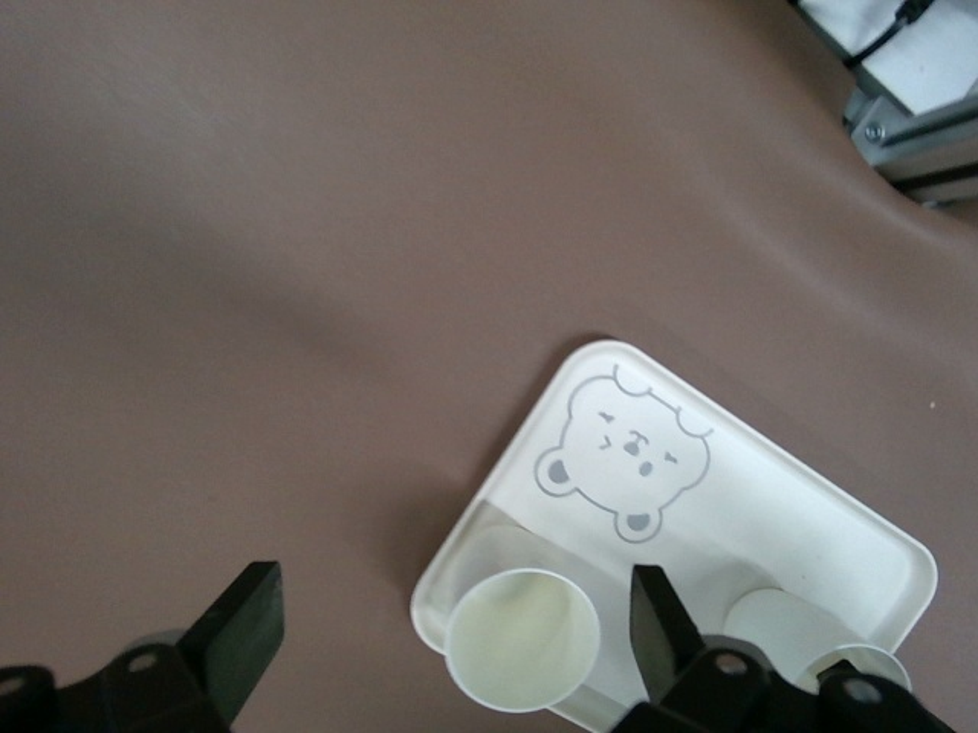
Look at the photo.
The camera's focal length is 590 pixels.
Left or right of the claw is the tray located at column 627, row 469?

Right

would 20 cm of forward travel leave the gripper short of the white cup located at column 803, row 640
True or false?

False

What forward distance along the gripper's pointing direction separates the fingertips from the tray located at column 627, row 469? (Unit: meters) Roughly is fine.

0.21 m

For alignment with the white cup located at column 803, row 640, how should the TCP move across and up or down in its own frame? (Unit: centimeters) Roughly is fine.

Right 19 cm; down 11 cm

